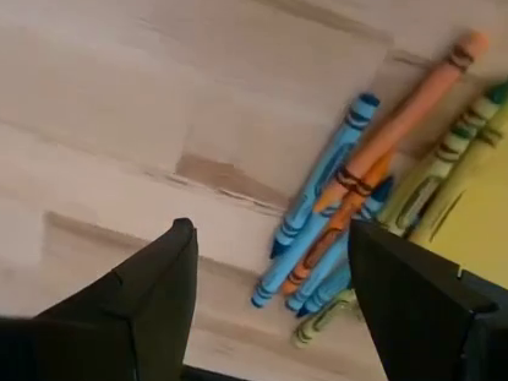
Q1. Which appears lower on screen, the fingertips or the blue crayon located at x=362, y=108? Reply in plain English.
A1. The fingertips are lower in the photo.

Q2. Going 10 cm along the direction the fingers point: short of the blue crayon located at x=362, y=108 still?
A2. no

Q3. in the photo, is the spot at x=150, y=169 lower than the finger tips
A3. No.

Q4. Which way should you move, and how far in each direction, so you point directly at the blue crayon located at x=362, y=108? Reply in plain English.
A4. 3.9 cm to the right and 2.2 cm up in the end effector's frame.

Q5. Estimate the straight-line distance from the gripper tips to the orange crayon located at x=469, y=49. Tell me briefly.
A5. I'd put it at 10.7 cm.

